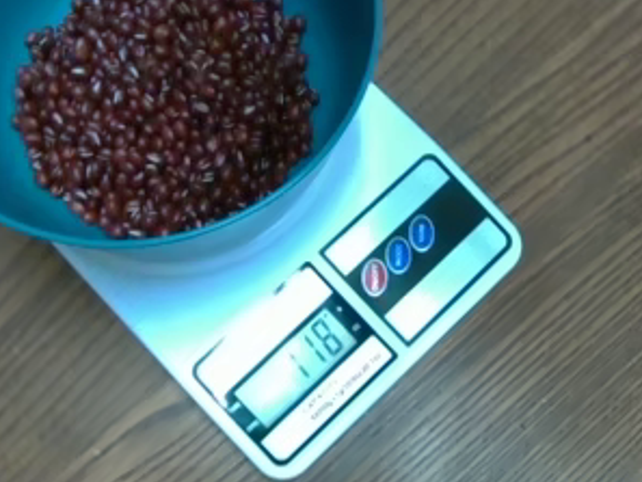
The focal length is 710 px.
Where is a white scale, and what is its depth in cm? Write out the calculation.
Location: (288, 325)
Endpoints: (168, 371), (426, 134)
Size in pixels = sqrt((426 - 168)**2 + (371 - 134)**2) = 350 px
Actual size ~ 15.2 cm
Depth = focal length * actual size / size in pixels = 710 * 15.2 / 350 = 30.8 cm
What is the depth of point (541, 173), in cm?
33.5
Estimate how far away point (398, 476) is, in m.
0.304
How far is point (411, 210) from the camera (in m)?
0.308
